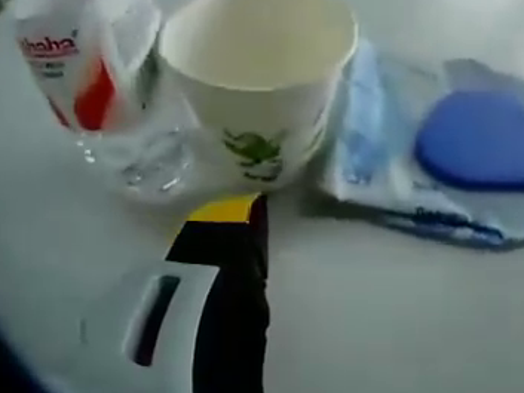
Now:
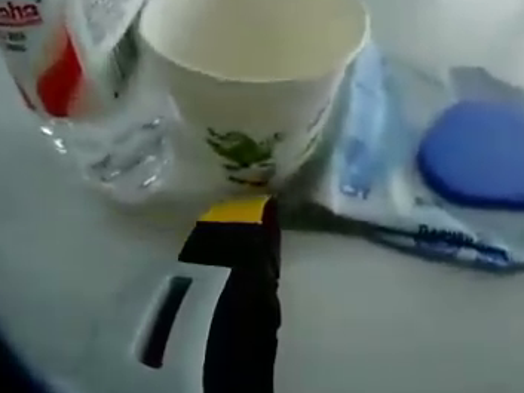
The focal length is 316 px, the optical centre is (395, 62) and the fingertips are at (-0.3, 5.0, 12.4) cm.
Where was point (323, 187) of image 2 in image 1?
[328, 177]
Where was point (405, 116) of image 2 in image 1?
[402, 109]
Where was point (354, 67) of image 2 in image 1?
[350, 67]
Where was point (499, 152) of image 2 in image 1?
[492, 137]
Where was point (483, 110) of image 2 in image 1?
[475, 99]
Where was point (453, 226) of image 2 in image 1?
[449, 207]
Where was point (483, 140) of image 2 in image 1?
[476, 127]
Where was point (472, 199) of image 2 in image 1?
[467, 182]
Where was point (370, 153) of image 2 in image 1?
[371, 144]
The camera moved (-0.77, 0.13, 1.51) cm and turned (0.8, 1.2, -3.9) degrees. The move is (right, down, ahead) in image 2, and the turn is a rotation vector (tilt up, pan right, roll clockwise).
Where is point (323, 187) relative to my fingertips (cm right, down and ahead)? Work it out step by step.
Same point in image 1: (328, 177)
Lens distortion: large, but it mostly cancels out here
Corrected for the turn = (328, 177) rotated by (-0.8, -1.2, 3.9) degrees = (313, 177)
Shift in x = 313 - 323 = -10 px
Pixels from centre = 313 - 395 = -82 px
Depth = (focal length × move right - pixels from centre × move ahead) / shift = (316 × (-0.77) - (-82) × 1.51) / (-10) = (-243.32 - (-123.82)) / (-10) = -119.5 / (-10) = 11.9 cm
Right of the camera ≈ -2.9 cm
Down from the camera ≈ 5.1 cm
Offset = (right, down, depth) - fingertips = (-2.9, 5.1, 11.9) - (-0.3, 5.0, 12.4) = (-2.6, 0.1, -0.5) cm
Between the fingers? maybe
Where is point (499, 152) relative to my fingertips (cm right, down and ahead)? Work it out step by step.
Same point in image 1: (492, 137)
Lens distortion: too large to triangulate
Depth by eye ≈ 16.9 cm
Right of the camera ≈ 5.9 cm
Down from the camera ≈ 5.1 cm
Offset = (right, down, depth) - fingertips = (5.9, 5.1, 16.9) - (-0.3, 5.0, 12.4) = (6.2, 0.1, 4.5) cm
Between the fingers? no
